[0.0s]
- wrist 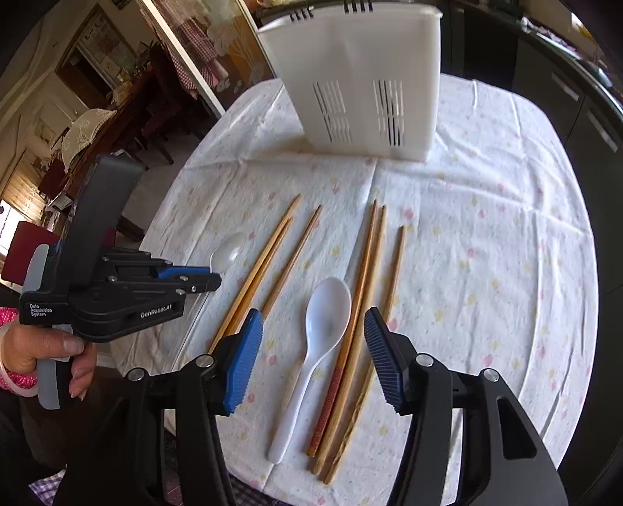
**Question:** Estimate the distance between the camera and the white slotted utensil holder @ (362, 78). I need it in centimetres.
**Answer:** roughly 15.0 cm

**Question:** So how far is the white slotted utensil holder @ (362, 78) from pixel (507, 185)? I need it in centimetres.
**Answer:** roughly 18.0 cm

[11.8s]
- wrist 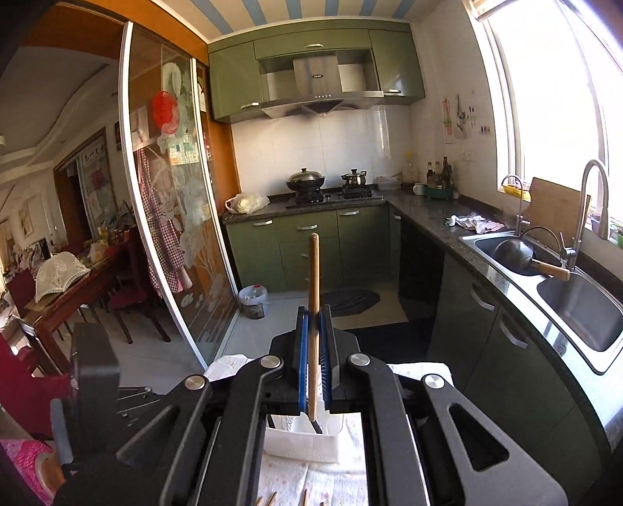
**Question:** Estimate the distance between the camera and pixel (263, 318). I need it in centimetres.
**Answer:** roughly 190.4 cm

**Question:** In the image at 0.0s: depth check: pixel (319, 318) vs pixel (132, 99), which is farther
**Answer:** pixel (132, 99)

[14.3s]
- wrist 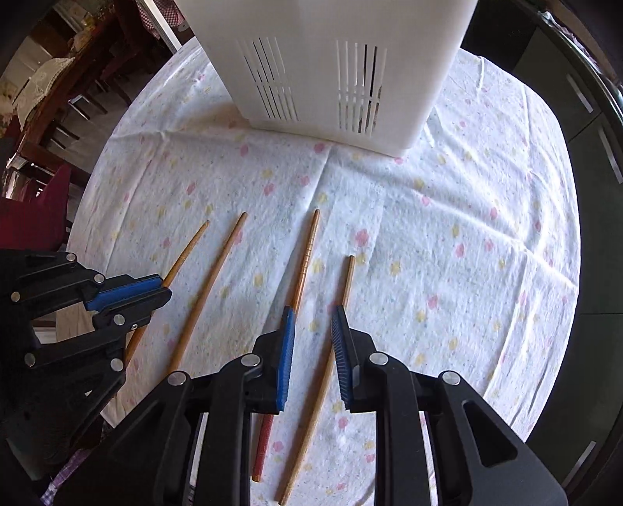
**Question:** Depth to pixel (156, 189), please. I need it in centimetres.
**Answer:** roughly 18.6 cm

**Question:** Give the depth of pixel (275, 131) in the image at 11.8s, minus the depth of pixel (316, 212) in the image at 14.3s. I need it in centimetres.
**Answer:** 186.5 cm

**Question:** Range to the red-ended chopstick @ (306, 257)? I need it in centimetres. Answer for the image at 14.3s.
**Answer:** roughly 15.6 cm

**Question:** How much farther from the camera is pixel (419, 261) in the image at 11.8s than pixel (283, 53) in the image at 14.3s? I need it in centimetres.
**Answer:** 113.8 cm

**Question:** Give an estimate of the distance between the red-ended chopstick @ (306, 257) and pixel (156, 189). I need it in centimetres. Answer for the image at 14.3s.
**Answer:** roughly 15.8 cm

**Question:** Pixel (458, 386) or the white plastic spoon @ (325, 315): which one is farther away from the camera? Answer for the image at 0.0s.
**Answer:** the white plastic spoon @ (325, 315)

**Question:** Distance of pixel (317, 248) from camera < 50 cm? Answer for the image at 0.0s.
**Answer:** yep

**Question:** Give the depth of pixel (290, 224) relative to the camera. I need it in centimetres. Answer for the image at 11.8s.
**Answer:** roughly 181.0 cm

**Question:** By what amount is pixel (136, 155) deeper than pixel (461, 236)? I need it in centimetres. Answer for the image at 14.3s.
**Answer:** roughly 5.1 cm

